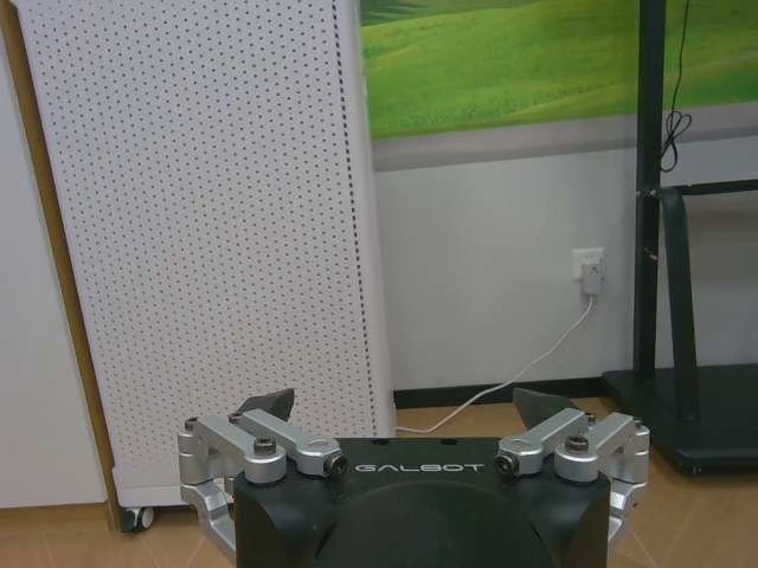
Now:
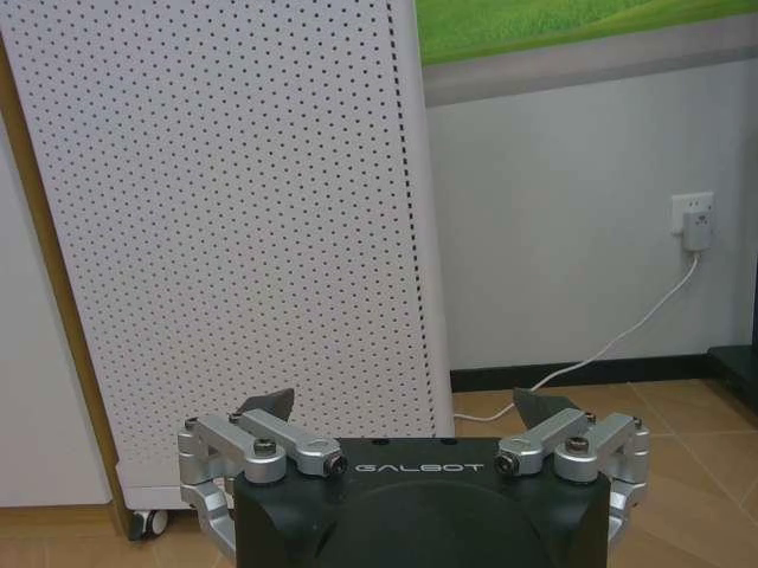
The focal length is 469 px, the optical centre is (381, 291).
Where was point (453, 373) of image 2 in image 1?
[396, 392]
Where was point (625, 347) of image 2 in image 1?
[539, 371]
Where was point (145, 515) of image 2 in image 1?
[136, 511]
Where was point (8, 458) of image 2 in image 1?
[17, 465]
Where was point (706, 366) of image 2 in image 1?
[601, 387]
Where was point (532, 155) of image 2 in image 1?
[463, 214]
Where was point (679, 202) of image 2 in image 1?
[578, 255]
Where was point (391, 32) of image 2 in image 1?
[346, 143]
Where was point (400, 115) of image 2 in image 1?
[352, 201]
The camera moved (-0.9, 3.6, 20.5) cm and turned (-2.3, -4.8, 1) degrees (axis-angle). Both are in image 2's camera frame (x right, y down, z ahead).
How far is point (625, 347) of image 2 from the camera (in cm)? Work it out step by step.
Same point in image 1: (539, 371)
Lens distortion: small
Corrected for the turn = (539, 371) rotated by (2.3, 4.8, -1) degrees = (584, 351)
Shift in x = 584 - 625 = -41 px
Pixels from centre = 584 - 381 = 203 px
Depth = (focal length * move right - pixels from centre * move ahead) / shift = (469 * (-0.9) - 203 * 20.5) / (-41) = (-422.1 - 4161.5) / (-41) = -4583.6 / (-41) = 111.8 cm
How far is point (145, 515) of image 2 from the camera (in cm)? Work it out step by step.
Same point in image 1: (136, 511)
Lens distortion: small
Corrected for the turn = (136, 511) rotated by (2.3, 4.8, -1) degrees = (191, 484)
Shift in x = 191 - 145 = 46 px
Pixels from centre = 191 - 381 = -190 px
Depth = (focal length * move right - pixels from centre * move ahead) / shift = (469 * (-0.9) - (-190) * 20.5) / 46 = (-422.1 - (-3895)) / 46 = 3472.9 / 46 = 75.5 cm
